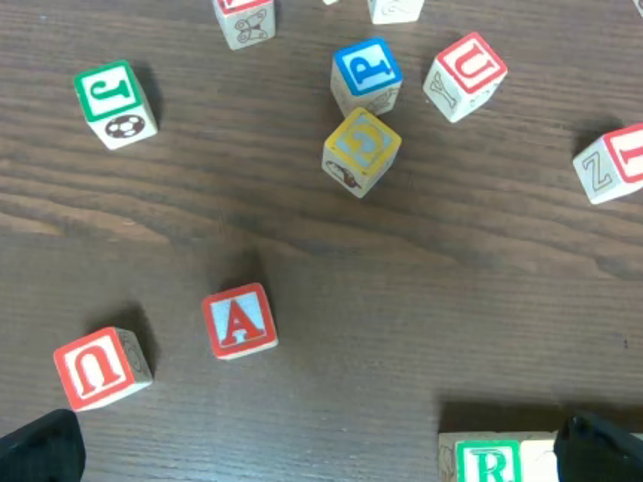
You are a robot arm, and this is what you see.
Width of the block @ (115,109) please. Looks like 32mm.
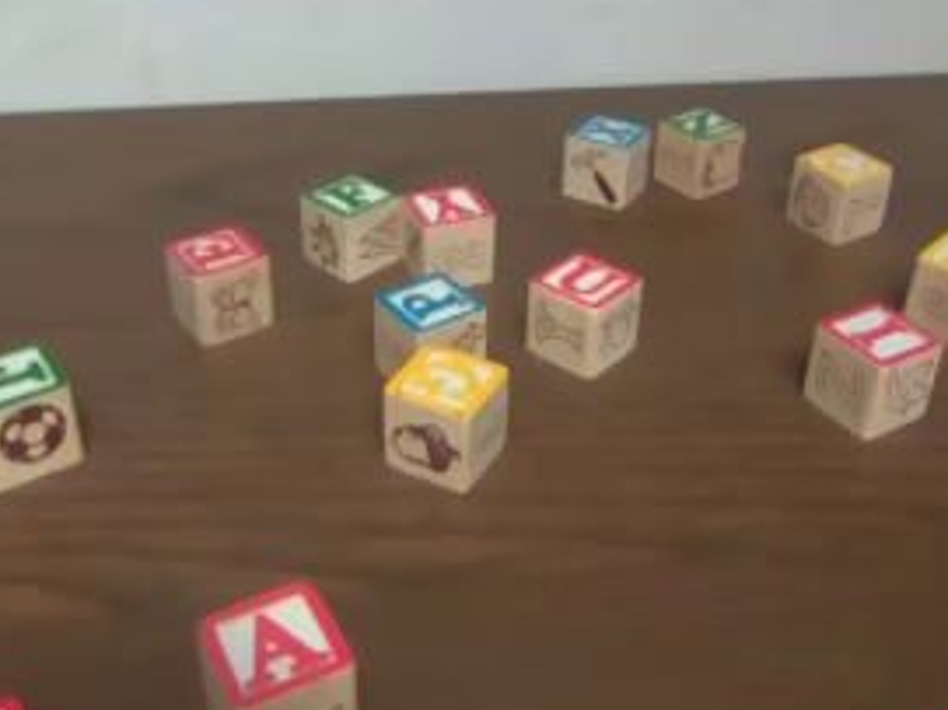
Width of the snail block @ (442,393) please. Looks like 38mm.
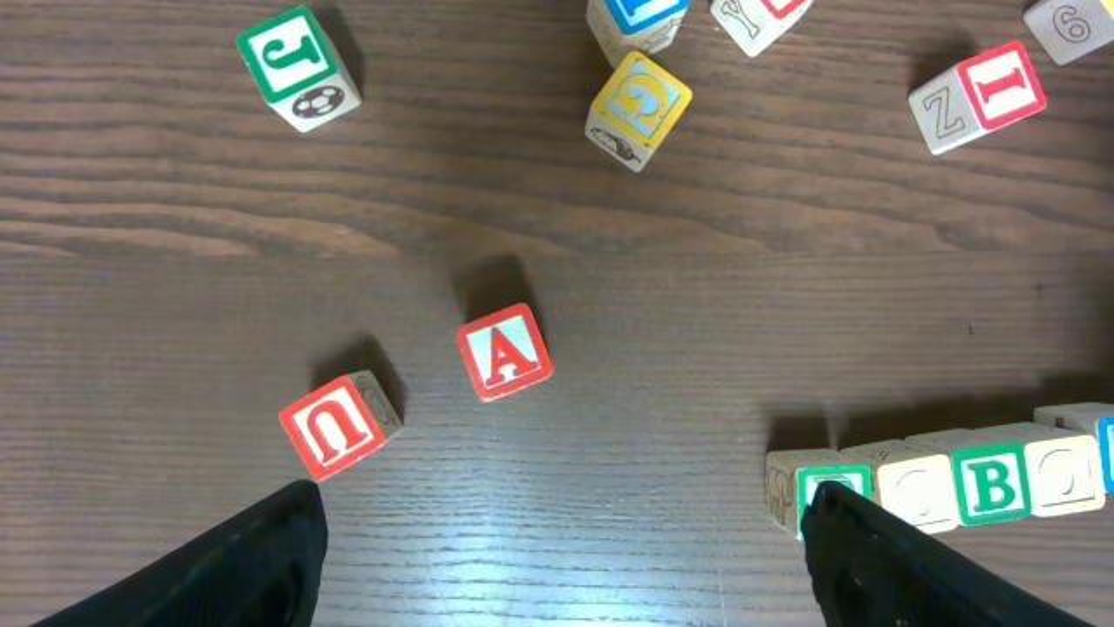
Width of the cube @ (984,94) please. Looks like 29mm.
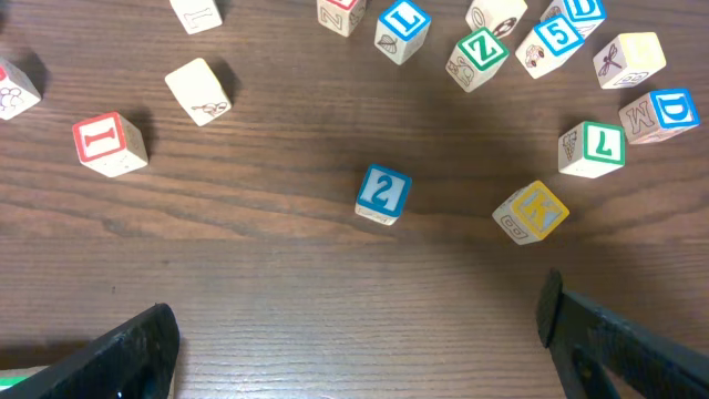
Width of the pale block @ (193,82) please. Looks like 30mm.
